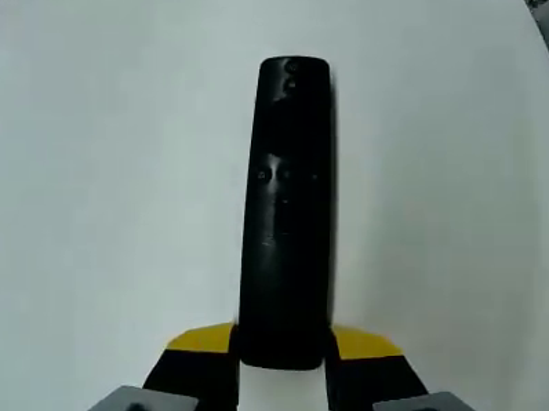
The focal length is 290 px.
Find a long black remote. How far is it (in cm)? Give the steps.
Pixel: (287, 229)
Endpoints: (246, 211), (332, 214)
Apparent span = √((332 - 246)² + (214 - 211)²) = 86 px
Real span ≈ 3.7 cm
Depth = focal length · real span / apparent span = 290 · 3.7 / 86 = 12.5 cm
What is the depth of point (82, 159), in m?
0.154
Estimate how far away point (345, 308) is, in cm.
12.6
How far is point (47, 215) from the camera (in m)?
0.145
